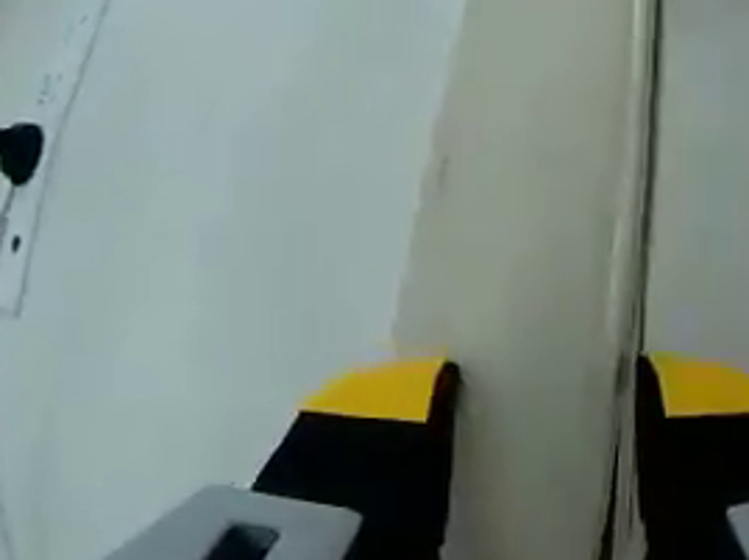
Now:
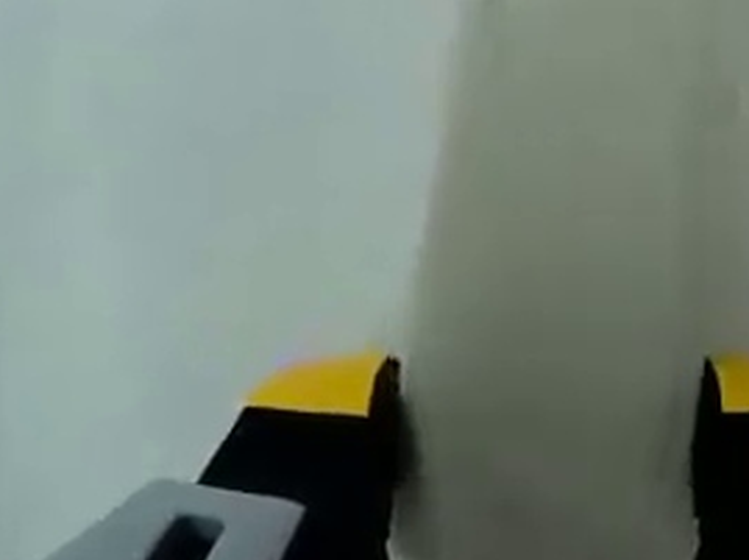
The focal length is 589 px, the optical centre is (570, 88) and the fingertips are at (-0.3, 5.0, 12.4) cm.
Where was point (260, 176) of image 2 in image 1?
[303, 266]
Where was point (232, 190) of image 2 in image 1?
[279, 275]
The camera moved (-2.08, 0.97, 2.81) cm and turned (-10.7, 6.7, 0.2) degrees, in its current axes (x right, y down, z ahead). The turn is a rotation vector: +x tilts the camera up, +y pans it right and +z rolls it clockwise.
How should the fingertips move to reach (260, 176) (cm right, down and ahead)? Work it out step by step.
Match in image 1: (303, 266)
Lens distortion: too large to triangulate
Depth by eye ≈ 14.0 cm
Right of the camera ≈ -8.3 cm
Down from the camera ≈ 2.4 cm
From the fingertips = (right, down, depth) - fingertips = (-8.3, 2.4, 14.0) - (-0.3, 5.0, 12.4) = (-8.0, -2.6, 1.6) cm
Between the fingers? no
